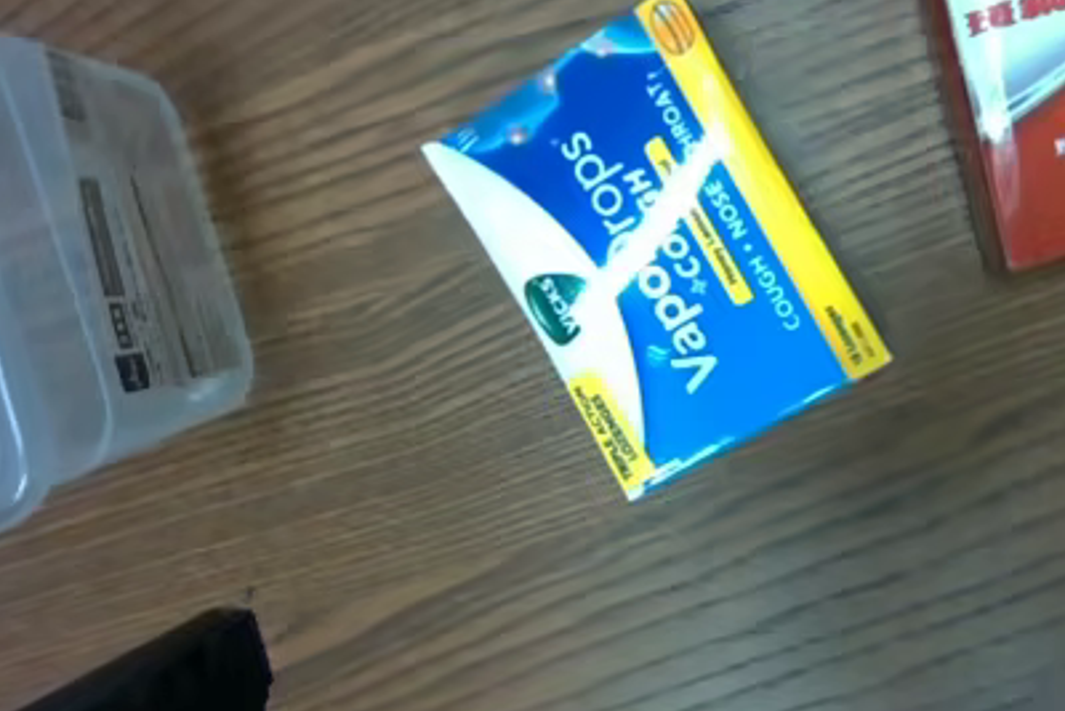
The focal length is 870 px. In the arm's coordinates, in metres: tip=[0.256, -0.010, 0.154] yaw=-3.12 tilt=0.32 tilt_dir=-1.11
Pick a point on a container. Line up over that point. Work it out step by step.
Container: at (27, 304)
Spot straight below the gripper: (739, 404)
Offset right in the image ≈ -0.155 m
Offset up in the image ≈ 0.029 m
Image right, in the arm's axes = (cos(yaw), sin(yaw)) = (cos(-3.12), sin(-3.12)) = (-1.000, -0.022)
Image up, in the arm's axes = (-sin(yaw), cos(yaw)) = (0.022, -1.000)
Move = offset right × image right + offset up × image up = -0.155 × (-1.000, -0.022) + 0.029 × (0.022, -1.000) = (0.156, -0.026) m
Target = tip + move = (0.256, -0.010) + (0.156, -0.026) = (0.412, -0.036) m
Distance to move = √(0.156² + (-0.026)²) = 0.158 m
Lined up already (within 0.02 m)? 0.158 ≥ 0.02, so no
